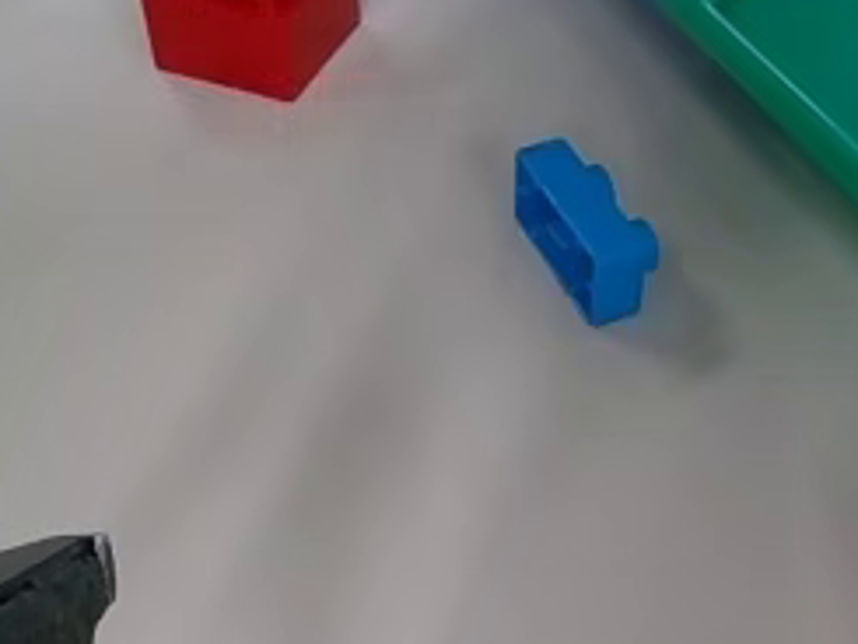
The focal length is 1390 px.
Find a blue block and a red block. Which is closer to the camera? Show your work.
Blue block: at (600, 253), depth ≈ 21.7 cm
Red block: at (250, 1), depth ≈ 25.5 cm
Comparison: 21.7 < 25.5
Closer: blue block
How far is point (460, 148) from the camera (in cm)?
25.5
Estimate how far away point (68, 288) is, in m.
0.231
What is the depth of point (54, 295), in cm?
23.0
